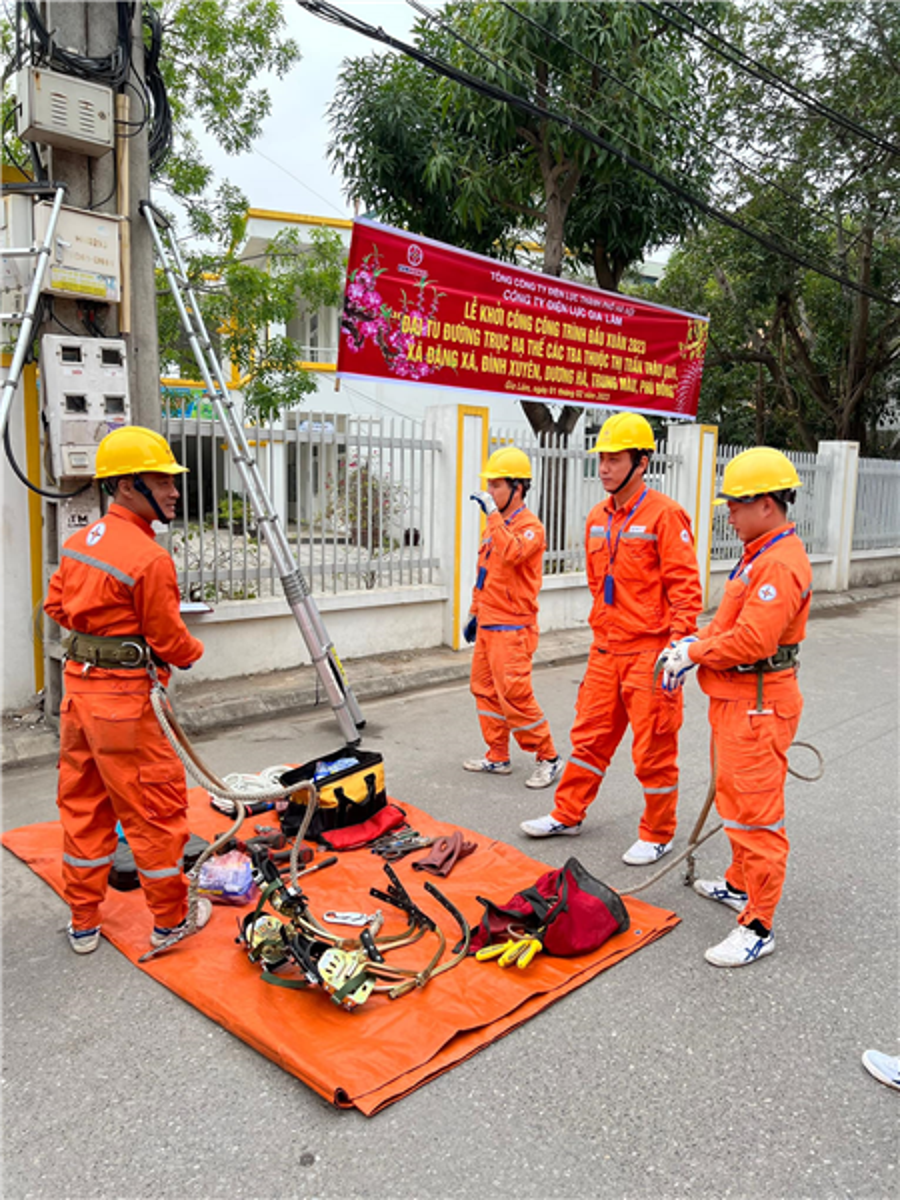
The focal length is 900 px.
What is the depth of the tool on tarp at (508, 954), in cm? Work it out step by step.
Opposite edges: (476, 959), (542, 949)
Real size ~ 24.1 cm
Size in pixels = sqrt((542 - 476)**2 + (959 - 949)**2) = 67 px
Depth = focal length * real size / size in pixels = 900 * 24.1 / 67 = 323.7 cm
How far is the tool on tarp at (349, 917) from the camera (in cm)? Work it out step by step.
Opposite edges: (322, 919), (384, 918)
Real size ~ 23.7 cm
Size in pixels = sqrt((384 - 322)**2 + (919 - 918)**2) = 62 px
Depth = focal length * real size / size in pixels = 900 * 23.7 / 62 = 344.0 cm
